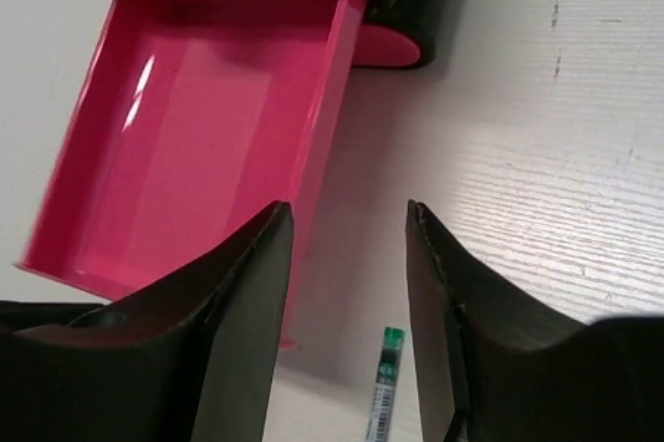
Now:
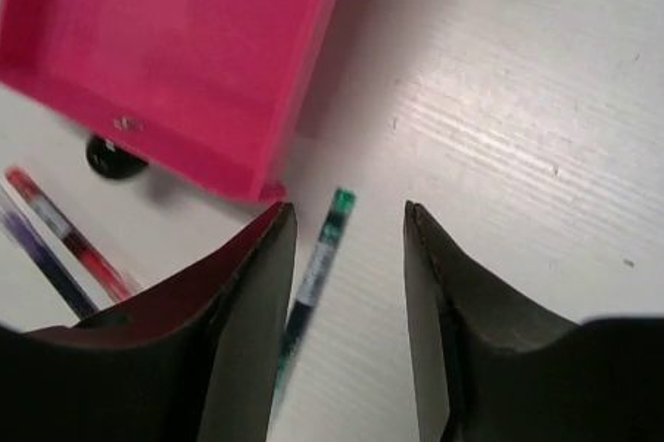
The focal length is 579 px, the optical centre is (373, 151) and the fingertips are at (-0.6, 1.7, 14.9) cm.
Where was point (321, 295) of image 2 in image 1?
[388, 436]
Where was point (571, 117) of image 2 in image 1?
[585, 217]
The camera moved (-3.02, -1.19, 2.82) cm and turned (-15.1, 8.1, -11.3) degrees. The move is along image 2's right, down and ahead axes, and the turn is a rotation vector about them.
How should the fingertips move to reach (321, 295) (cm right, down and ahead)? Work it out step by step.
Match in image 1: (388, 436)
Lens distortion: small
Corrected for the turn = (388, 436) rotated by (15.1, -8.1, 11.3) degrees = (270, 257)
Parallax in x = 270 - 321 = -51 px
Pixels from centre = 270 - 373 = -103 px
Depth = (focal length × move right - pixels from centre × move ahead) / parallax = (579 × (-3.02) - (-103) × 2.82) / (-51) = (-1748.58 - (-290.46)) / (-51) = -1458.12 / (-51) = 28.6 cm
Right of the camera = (x - centre x) × depth / focal length = (321 - 373) × 28.6 / 579 = -2.6 cm
Down from the camera = (y - centre y) × depth / focal length = (295 - 151) × 28.6 / 579 = 7.1 cm
From the fingertips = (right, down, depth) - fingertips = (-2.6, 7.1, 28.6) - (-0.6, 1.7, 14.9) = (-2.0, 5.4, 13.7) cm
Would closing now pinch that exact spot? no
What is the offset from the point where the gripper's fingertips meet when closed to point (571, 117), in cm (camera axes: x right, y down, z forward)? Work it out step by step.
Match in image 1: (585, 217)
Lens distortion: small
Corrected for the turn = (585, 217) rotated by (15.1, -8.1, 11.3) degrees = (494, 96)
Parallax in x = 494 - 571 = -77 px
Pixels from centre = 494 - 373 = 121 px
Depth = (focal length × move right - pixels from centre × move ahead) / parallax = (579 × (-3.02) - 121 × 2.82) / (-77) = (-1748.58 - 341.22) / (-77) = -2089.8 / (-77) = 27.1 cm
Right of the camera = (x - centre x) × depth / focal length = (571 - 373) × 27.1 / 579 = 9.3 cm
Down from the camera = (y - centre y) × depth / focal length = (117 - 151) × 27.1 / 579 = -1.6 cm
From the fingertips = (right, down, depth) - fingertips = (9.3, -1.6, 27.1) - (-0.6, 1.7, 14.9) = (9.9, -3.3, 12.2) cm
Would closing now pinch that exact spot? no
